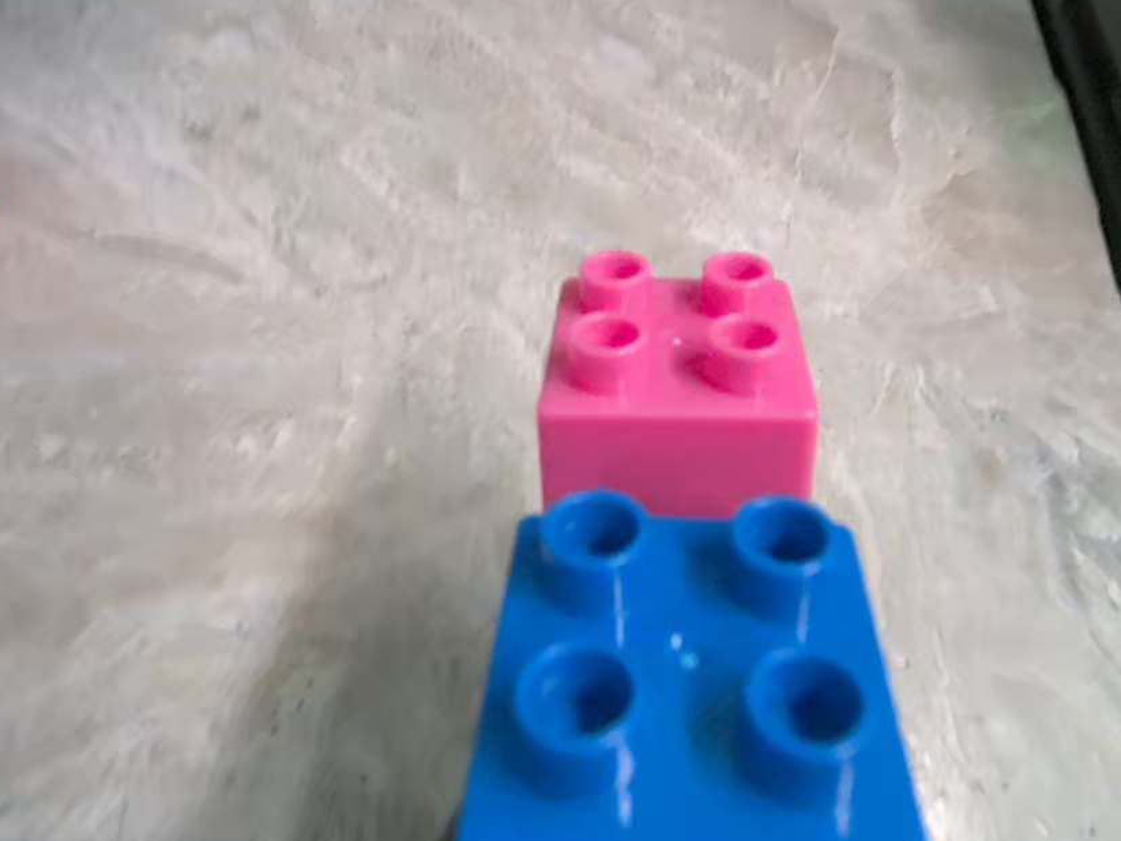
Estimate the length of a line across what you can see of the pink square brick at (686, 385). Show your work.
True size ≈ 2.9 cm
Opposite edges: (544, 384), (814, 387)
Size in pixels = √((814 - 544)² + (387 - 384)²) = 270 px
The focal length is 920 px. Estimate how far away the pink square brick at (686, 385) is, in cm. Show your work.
Distance from the camera = focal length · true size / size in pixels = 920 · 2.9 / 270 = 9.9 cm
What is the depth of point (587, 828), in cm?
6.1
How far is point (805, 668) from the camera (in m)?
0.069
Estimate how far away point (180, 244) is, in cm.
20.3
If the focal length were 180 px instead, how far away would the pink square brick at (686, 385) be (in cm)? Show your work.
Distance from the camera = focal length · true size / size in pixels = 180 · 2.9 / 270 = 1.9 cm
